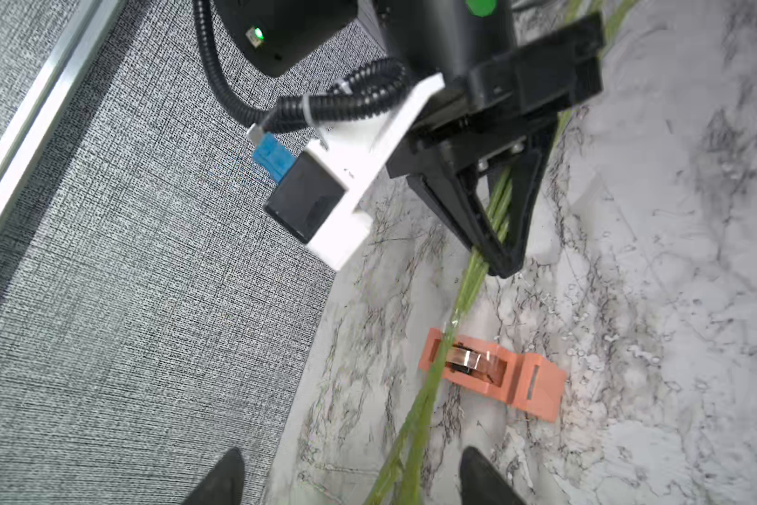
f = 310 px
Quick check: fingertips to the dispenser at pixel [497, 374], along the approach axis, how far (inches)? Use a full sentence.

The gripper's remaining advance to be level with the dispenser at pixel [497, 374] is 5.5 inches.

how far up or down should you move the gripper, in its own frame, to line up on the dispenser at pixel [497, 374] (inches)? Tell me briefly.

Move 3.6 inches down.

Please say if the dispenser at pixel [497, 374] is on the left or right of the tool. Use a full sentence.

In this image, the dispenser at pixel [497, 374] sits on the gripper's right.

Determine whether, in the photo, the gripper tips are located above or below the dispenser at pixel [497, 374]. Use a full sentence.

The gripper tips appear below the dispenser at pixel [497, 374] in the photo.

